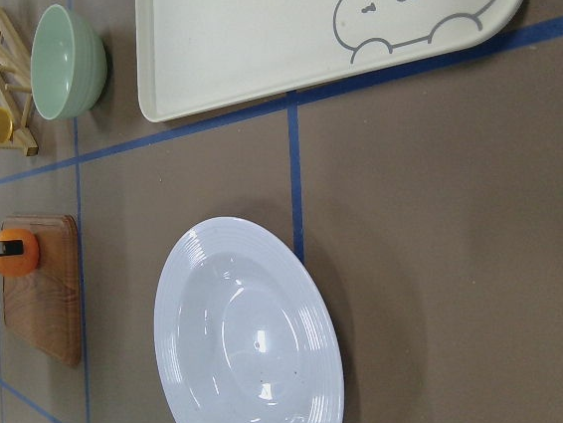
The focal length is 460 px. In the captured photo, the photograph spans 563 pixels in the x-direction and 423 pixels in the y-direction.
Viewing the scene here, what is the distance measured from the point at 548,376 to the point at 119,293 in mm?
463

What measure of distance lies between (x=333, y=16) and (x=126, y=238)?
35.4cm

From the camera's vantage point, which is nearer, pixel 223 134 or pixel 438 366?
pixel 438 366

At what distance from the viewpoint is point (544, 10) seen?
0.795ft

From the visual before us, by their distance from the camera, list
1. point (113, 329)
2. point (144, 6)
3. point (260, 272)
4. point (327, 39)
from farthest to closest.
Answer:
1. point (113, 329)
2. point (144, 6)
3. point (260, 272)
4. point (327, 39)

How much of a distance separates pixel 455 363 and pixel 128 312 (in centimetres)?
39.3

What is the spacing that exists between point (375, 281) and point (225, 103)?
0.197 m

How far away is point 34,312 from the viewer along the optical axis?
2.374 feet

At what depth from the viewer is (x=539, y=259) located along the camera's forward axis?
0.248m

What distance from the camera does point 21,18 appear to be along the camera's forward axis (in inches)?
30.08

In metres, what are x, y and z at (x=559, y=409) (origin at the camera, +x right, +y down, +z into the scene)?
(0.146, 0.104, 0.244)

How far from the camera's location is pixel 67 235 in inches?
24.96

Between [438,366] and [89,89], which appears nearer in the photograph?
[438,366]

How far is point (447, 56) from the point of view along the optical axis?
0.277m

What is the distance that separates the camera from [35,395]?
77.3cm

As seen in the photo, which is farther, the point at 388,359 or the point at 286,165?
the point at 286,165

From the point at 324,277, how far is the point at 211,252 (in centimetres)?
10.2

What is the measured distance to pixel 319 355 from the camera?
31.1cm

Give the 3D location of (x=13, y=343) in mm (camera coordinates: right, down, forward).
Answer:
(-501, 247, 842)

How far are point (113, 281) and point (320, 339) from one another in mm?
351

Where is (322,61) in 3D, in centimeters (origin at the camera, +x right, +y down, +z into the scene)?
(3.0, -11.0, 33.6)

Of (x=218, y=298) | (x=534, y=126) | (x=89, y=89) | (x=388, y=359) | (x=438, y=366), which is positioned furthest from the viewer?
(x=89, y=89)

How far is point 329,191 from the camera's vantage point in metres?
0.339
